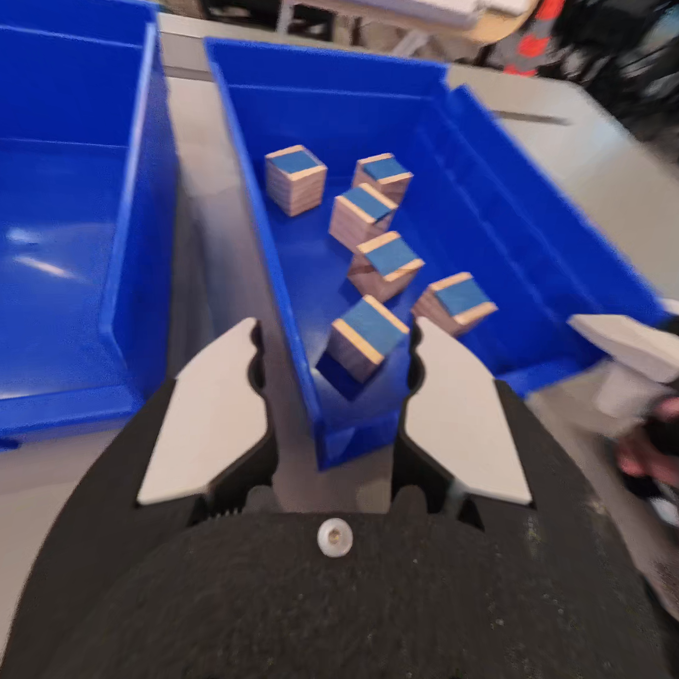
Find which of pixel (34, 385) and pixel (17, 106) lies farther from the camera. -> pixel (17, 106)
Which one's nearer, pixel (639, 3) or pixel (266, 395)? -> pixel (266, 395)
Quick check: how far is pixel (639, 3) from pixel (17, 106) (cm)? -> 337.7 cm
